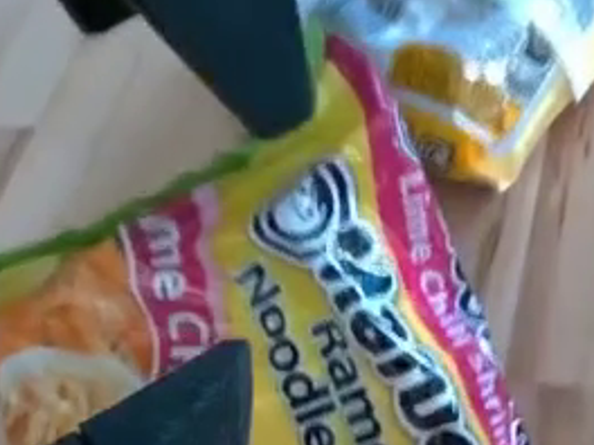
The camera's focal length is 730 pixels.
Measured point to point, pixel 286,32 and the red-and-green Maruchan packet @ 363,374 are 2.5 in apart.
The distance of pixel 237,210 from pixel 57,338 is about 1.9 in.
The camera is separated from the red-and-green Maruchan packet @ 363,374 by 5.1 in.
